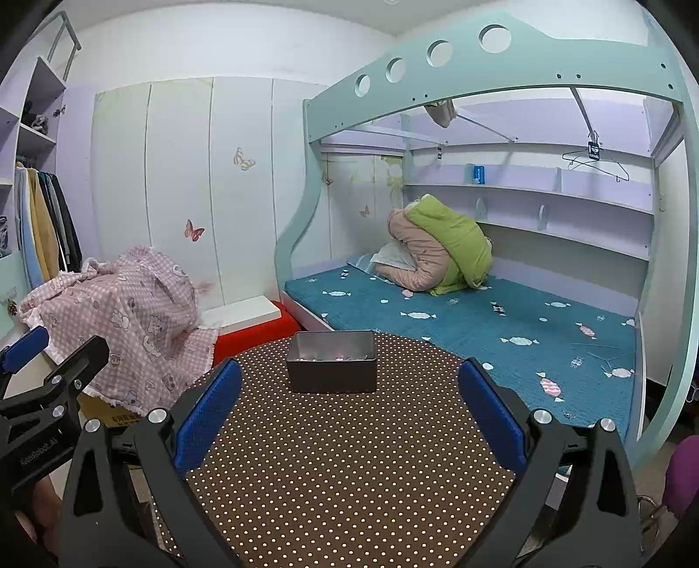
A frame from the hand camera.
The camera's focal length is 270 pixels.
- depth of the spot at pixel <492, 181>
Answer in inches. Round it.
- It's 60 in away.
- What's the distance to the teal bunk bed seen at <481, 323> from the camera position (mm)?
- Somewhere near 1131 mm.
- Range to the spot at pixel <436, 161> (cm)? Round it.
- 186 cm, roughly.
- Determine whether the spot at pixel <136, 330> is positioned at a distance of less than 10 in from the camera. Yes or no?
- No
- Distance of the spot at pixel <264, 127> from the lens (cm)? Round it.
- I'd estimate 141 cm.
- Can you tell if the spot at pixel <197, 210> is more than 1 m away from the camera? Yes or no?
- Yes
